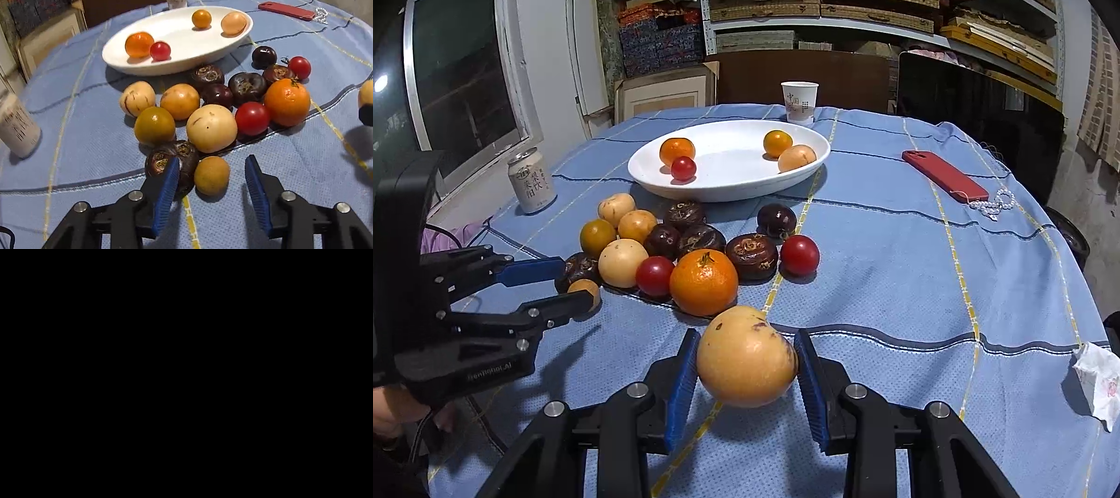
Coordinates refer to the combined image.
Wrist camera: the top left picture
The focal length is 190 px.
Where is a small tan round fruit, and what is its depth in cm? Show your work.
Position in the image: (211, 175)
Endpoints: (194, 173), (229, 179)
Size in pixels = √((229 - 194)² + (179 - 173)²) = 36 px
Physical size ≈ 2.6 cm
Distance from the camera = focal length × physical size / size in pixels = 190 × 2.6 / 36 = 13.7 cm
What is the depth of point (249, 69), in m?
0.24
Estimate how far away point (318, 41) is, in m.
0.29
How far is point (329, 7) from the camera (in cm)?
40.1
